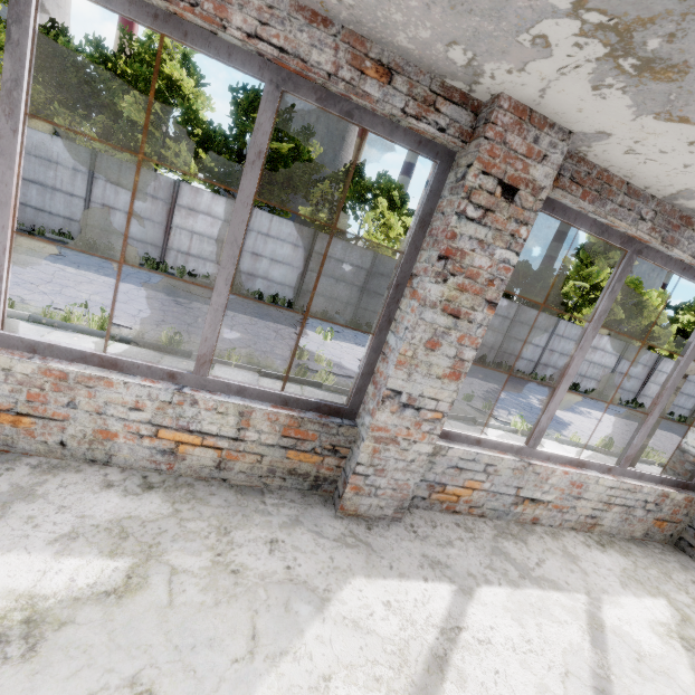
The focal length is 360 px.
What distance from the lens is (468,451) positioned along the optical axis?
329 centimetres

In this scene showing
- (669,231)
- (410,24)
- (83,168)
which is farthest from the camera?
(83,168)

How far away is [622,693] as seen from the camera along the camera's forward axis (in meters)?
2.30

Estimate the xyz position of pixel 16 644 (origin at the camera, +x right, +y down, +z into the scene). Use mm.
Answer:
(-1418, 1268, 1528)

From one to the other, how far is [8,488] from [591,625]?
416 centimetres

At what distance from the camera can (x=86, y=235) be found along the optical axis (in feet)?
47.8

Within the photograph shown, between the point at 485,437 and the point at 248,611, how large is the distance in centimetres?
245

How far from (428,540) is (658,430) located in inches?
874

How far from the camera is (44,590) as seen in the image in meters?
1.74

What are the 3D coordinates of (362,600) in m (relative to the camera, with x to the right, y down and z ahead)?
(0.09, 1.60, 2.29)

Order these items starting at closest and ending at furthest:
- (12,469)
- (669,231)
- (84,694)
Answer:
(84,694)
(12,469)
(669,231)

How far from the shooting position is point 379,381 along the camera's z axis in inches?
110

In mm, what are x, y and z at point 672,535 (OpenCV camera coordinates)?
(3932, 2280, 4400)

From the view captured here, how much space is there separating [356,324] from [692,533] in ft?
45.5

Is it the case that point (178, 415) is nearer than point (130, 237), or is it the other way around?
point (178, 415)

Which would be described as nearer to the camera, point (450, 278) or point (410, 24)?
point (410, 24)

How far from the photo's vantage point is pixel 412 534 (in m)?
3.03

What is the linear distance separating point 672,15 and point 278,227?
15.9 metres

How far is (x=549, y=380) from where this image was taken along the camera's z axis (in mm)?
22103

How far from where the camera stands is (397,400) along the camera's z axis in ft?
8.93

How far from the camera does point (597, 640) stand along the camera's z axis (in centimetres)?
263

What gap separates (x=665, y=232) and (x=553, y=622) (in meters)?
3.20

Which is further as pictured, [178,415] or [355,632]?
[178,415]
